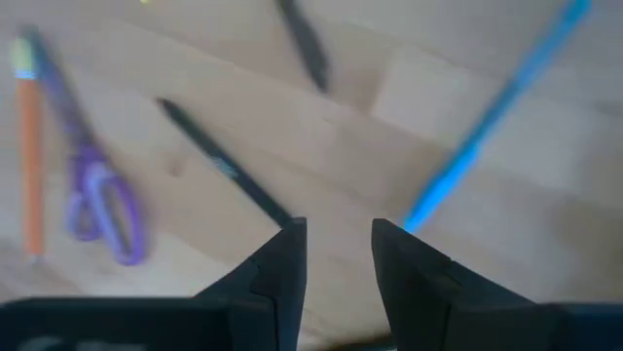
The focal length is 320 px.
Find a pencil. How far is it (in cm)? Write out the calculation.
Pixel: (29, 98)
Opposite edges: (23, 38), (38, 259)
Size in the image = √((38 − 23)² + (259 − 38)²) = 222 px
Real size ≈ 20.0 cm
Depth = focal length × real size ÷ size in the image = 320 × 20.0 ÷ 222 = 28.8 cm
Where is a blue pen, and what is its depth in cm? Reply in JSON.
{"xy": [444, 180], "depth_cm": 19.1}
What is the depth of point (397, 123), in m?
0.194
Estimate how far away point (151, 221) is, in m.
0.257
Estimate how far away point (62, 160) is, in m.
0.274
